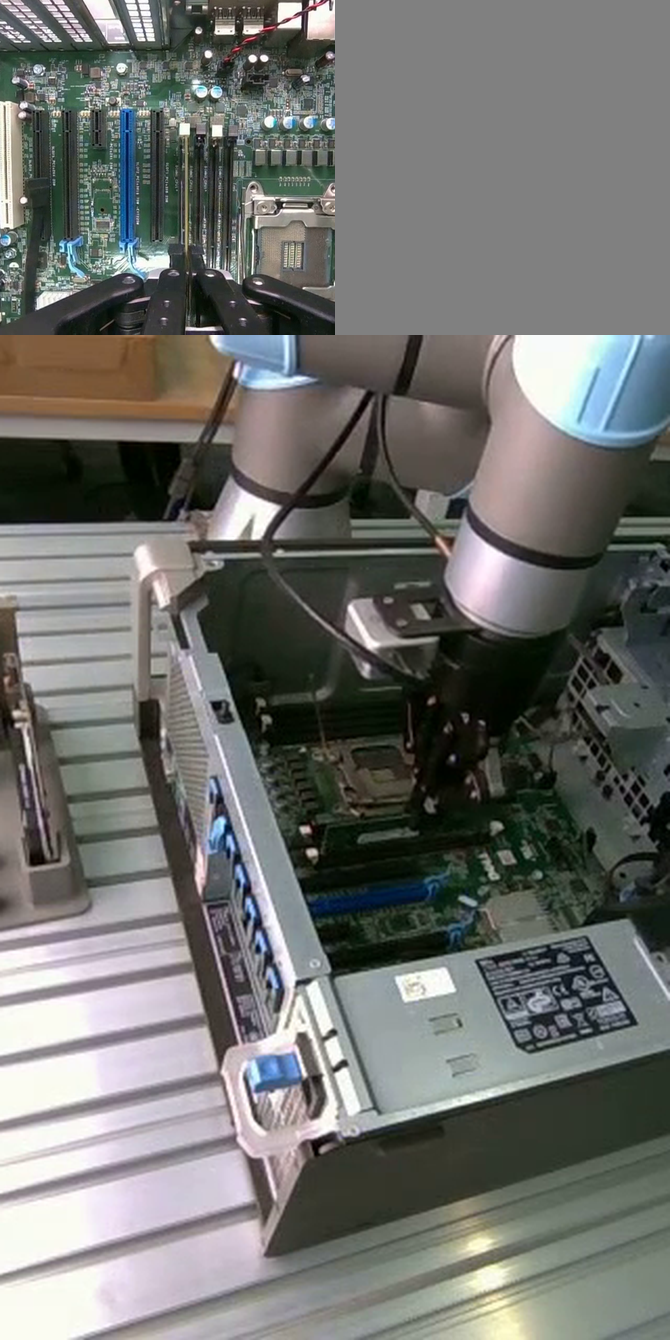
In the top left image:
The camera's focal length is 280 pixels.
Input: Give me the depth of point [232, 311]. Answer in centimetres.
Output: 8.0 cm
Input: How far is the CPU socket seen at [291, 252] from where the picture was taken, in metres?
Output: 0.193 m
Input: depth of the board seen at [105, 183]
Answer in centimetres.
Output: 19.7 cm
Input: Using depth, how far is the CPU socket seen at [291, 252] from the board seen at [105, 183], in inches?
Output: 5.6 in
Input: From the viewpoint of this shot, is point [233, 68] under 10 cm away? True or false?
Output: false
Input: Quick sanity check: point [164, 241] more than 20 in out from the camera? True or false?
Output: false
